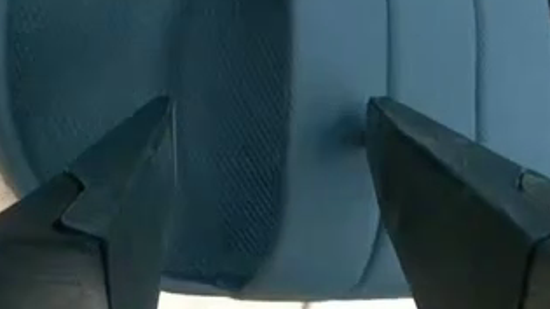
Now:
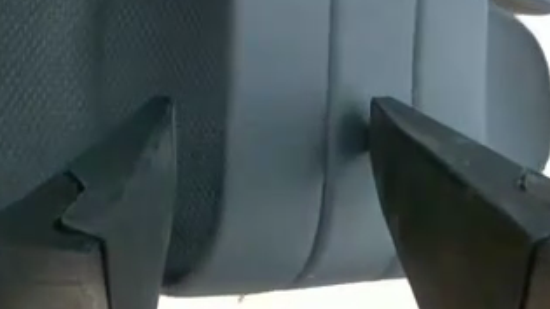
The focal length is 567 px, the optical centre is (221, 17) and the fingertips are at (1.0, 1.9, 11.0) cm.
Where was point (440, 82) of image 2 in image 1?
[504, 105]
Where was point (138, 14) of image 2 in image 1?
[212, 42]
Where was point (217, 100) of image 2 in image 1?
[282, 121]
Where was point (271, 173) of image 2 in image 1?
[329, 186]
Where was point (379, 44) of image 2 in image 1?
[434, 71]
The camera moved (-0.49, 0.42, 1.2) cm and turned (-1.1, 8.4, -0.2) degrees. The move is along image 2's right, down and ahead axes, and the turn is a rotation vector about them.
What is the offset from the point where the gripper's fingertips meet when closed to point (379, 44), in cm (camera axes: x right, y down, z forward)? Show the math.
Match in image 1: (434, 71)
Lens distortion: small
Without the rotation = (434, 71) rotated by (1.1, -8.4, 0.2) degrees = (343, 59)
Shift in x = 343 - 379 = -36 px
Pixels from centre = 343 - 221 = 122 px
Depth = (focal length · move right - pixels from centre · move ahead) / shift = (567 · (-0.49) - 122 · 1.2) / (-36) = (-277.83 - 146.4) / (-36) = -424.23 / (-36) = 11.8 cm
Right of the camera = (x - centre x) · depth / focal length = (379 - 221) · 11.8 / 567 = 3.3 cm
Down from the camera = (y - centre y) · depth / focal length = (44 - 17) · 11.8 / 567 = 0.6 cm
From the fingertips = (right, down, depth) - fingertips = (3.3, 0.6, 11.8) - (1.0, 1.9, 11.0) = (2.3, -1.3, 0.8) cm
Between the fingers? maybe
